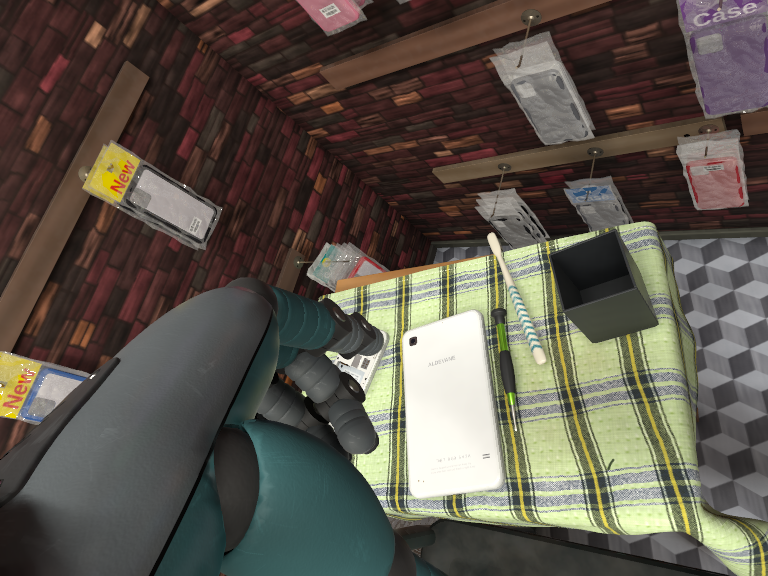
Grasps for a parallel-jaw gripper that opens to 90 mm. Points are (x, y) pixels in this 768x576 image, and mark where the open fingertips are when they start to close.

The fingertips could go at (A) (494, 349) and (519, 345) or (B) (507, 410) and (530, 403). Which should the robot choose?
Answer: A

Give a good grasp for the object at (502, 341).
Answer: [[495, 361], [521, 358]]

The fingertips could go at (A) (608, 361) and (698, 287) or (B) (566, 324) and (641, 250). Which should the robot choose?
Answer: B

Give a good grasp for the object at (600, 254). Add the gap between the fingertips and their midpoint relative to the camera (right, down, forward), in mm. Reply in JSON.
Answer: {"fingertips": [[555, 299], [649, 268]], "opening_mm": 82, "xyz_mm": [192, -3, 452]}

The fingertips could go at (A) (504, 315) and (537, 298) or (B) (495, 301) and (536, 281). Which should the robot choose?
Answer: B

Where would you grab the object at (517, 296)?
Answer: [[502, 300], [529, 286]]

